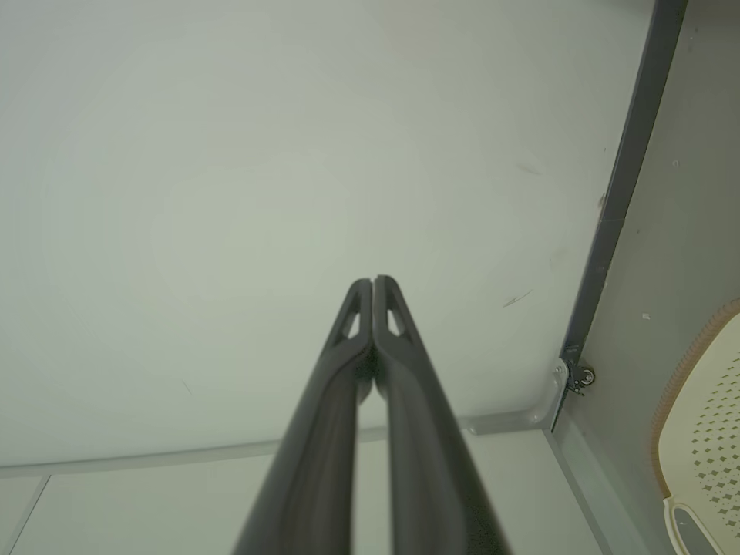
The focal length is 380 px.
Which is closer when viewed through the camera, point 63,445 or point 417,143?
point 417,143

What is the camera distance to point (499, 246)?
64.7 cm

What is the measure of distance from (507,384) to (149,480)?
0.81m

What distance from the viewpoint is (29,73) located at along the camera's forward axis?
1.354 feet

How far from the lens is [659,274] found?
23.10 inches

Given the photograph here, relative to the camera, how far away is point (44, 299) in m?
0.59

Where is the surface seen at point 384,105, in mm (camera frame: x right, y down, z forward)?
(18, -222, 494)

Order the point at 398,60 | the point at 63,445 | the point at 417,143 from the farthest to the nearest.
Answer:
the point at 63,445 → the point at 417,143 → the point at 398,60

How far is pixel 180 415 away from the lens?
792 mm

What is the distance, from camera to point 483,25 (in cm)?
45.5

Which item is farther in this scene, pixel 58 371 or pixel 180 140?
pixel 58 371

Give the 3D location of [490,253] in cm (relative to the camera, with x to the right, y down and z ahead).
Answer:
(20.2, -4.0, 65.4)

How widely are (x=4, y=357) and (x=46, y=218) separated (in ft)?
1.08

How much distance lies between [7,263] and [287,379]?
0.50m

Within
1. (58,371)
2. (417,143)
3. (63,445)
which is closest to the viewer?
(417,143)

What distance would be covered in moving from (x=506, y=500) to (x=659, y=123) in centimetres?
70.0

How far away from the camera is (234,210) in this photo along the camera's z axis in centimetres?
55.0

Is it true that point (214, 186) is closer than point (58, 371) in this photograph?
Yes

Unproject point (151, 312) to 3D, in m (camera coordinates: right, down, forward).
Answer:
(-0.374, 0.060, 0.634)

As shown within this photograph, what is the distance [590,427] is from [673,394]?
1.569 ft

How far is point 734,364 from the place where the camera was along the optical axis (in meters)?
0.38

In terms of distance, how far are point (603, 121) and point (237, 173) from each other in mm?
519

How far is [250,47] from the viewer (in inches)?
17.08
